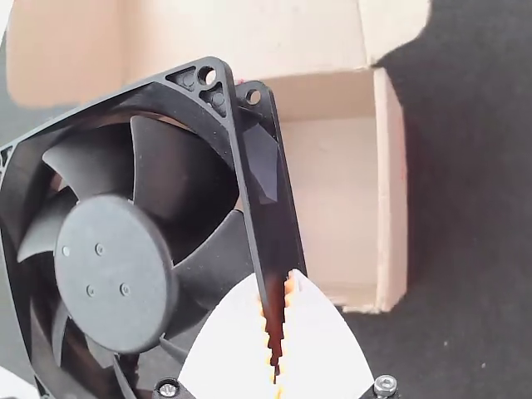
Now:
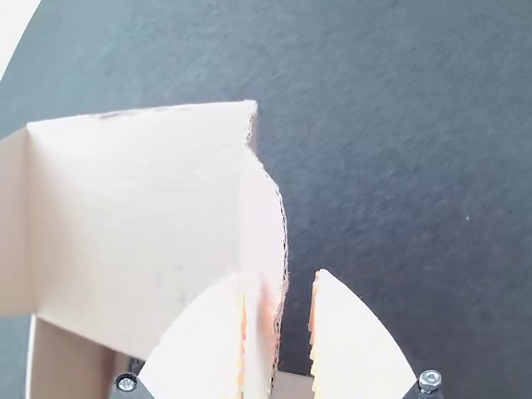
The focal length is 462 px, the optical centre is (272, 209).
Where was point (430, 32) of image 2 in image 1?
out of view
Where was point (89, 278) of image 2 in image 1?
[195, 32]
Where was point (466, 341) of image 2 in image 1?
[506, 62]
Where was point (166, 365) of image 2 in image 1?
on the gripper
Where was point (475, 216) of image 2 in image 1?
out of view
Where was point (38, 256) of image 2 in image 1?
[132, 42]
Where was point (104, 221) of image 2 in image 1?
out of view
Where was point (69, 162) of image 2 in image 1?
out of view
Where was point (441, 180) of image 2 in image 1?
out of view
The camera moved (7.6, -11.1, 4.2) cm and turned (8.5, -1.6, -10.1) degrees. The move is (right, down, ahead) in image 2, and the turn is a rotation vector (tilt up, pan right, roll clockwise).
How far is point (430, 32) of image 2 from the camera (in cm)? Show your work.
Same point in image 1: out of view, so can't triangulate
Depth ≈ 30.4 cm
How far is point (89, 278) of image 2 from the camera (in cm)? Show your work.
Same point in image 1: (195, 32)
Lens distortion: too large to triangulate
Depth ≈ 22.7 cm
